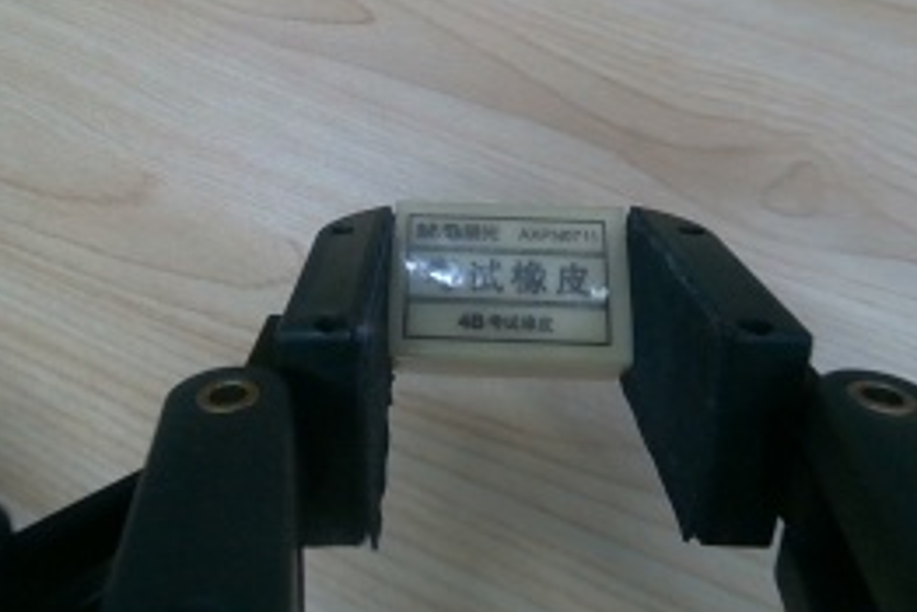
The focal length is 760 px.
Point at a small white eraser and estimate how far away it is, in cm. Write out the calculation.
Location: (509, 302)
Endpoints: (509, 371), (515, 207)
Size in pixels = sqrt((515 - 509)^2 + (371 - 207)^2) = 164 px
True size ≈ 2.2 cm
Depth = focal length * true size / size in pixels = 760 * 2.2 / 164 = 10.2 cm
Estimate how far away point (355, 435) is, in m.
0.08
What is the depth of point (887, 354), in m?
0.15
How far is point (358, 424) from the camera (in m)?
0.08
